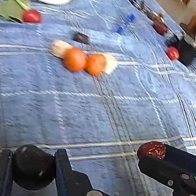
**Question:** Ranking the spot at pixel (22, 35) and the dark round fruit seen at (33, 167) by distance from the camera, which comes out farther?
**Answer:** The spot at pixel (22, 35)

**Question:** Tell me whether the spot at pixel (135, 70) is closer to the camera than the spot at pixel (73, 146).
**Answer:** No

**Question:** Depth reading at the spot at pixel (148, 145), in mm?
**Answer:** 196 mm

